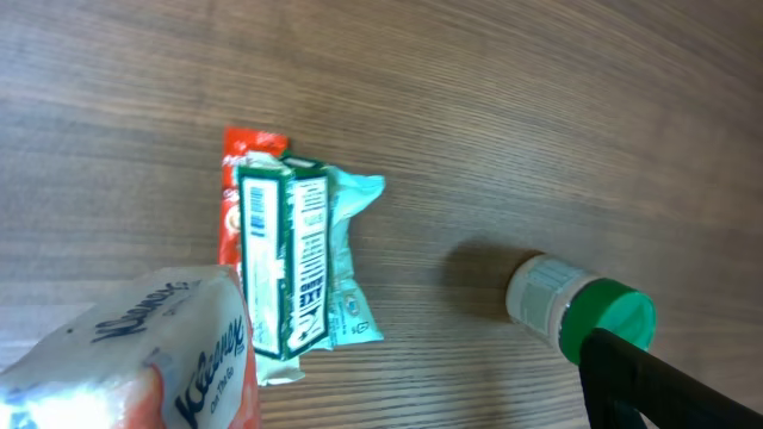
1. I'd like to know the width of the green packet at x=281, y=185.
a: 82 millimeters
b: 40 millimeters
b: 40 millimeters
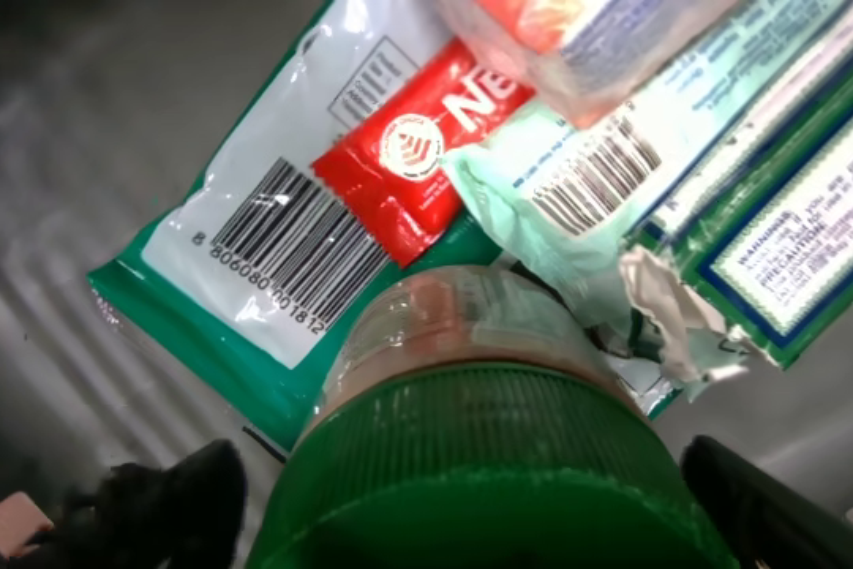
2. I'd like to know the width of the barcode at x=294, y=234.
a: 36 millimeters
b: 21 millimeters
a: 36 millimeters
